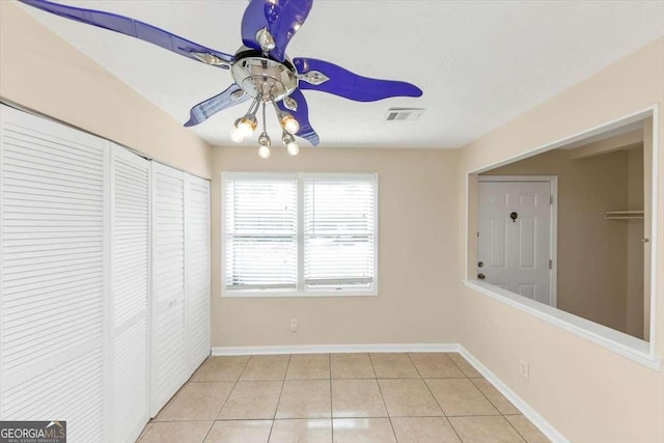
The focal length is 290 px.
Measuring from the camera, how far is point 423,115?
2.37 m

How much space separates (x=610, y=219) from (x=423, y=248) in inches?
83.0

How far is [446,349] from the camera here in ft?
11.3

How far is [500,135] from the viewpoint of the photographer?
2.60 m

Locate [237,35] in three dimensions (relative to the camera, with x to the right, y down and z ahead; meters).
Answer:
(-0.45, -0.88, 1.36)

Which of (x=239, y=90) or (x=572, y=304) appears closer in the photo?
(x=239, y=90)

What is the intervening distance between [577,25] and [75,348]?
2.89 m

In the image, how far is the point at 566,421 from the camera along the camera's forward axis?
6.34 ft

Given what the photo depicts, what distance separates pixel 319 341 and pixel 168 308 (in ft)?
5.67

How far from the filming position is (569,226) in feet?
10.9

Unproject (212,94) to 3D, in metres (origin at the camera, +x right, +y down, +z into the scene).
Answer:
(-0.83, -0.87, 1.97)

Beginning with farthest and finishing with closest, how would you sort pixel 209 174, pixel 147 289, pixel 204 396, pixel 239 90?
pixel 209 174 → pixel 204 396 → pixel 147 289 → pixel 239 90

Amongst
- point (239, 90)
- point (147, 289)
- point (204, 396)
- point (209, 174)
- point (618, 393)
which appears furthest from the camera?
point (209, 174)

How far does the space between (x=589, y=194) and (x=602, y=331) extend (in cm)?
225

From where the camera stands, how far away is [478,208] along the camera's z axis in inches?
132

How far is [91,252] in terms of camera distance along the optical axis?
159 centimetres

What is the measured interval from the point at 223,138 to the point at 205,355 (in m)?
2.41

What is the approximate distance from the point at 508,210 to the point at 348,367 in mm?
2557

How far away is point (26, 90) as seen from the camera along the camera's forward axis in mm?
1237

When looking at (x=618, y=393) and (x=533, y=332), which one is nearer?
(x=618, y=393)

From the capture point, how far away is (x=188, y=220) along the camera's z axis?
2.76 metres

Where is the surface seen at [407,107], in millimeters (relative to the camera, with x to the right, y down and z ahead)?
(579, -878, 2199)
